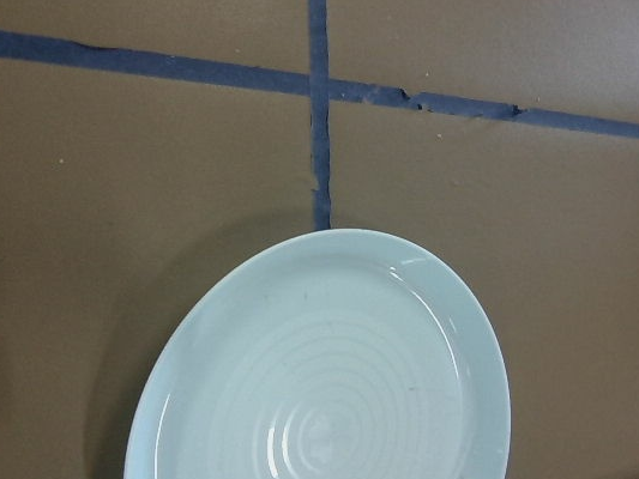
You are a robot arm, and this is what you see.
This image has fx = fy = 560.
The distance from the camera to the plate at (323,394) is 252mm.
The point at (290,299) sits 243mm from the camera.
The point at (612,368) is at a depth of 357mm.
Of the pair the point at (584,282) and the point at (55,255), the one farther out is the point at (584,282).
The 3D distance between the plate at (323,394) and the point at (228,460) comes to 50mm.
